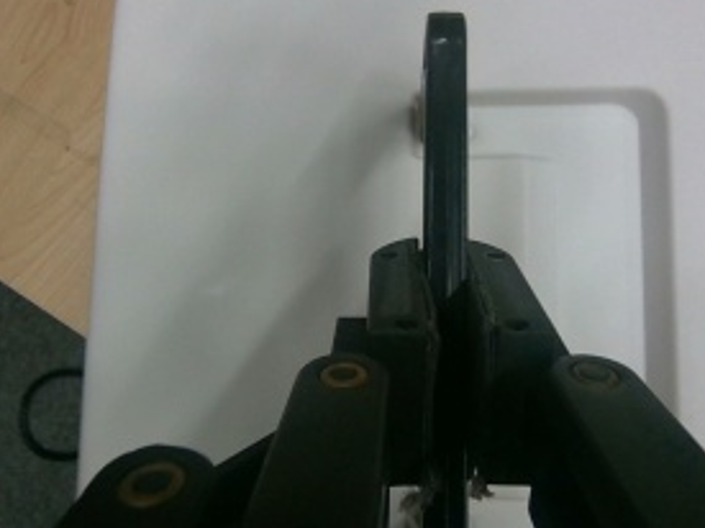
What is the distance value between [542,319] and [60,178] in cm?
29.3

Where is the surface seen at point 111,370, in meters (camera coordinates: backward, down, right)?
(-0.215, 0.040, -0.091)

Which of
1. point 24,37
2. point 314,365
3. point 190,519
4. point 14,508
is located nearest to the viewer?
point 190,519

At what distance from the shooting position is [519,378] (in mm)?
76

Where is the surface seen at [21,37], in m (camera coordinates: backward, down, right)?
(-0.311, -0.123, -0.178)

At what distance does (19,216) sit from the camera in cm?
30.5

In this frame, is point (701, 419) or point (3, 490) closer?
point (701, 419)

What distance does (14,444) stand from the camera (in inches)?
39.55

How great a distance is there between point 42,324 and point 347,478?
1105 millimetres

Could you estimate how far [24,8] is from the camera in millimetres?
312

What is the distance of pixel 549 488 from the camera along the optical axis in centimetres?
6.9

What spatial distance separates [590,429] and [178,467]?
0.046 meters

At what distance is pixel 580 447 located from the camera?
2.37 inches

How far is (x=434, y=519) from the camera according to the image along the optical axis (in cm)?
8.6

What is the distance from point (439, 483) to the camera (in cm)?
8.6

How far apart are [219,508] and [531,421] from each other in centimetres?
4.2

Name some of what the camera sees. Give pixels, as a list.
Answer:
- white lid (265, 178)

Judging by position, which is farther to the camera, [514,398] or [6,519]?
[6,519]
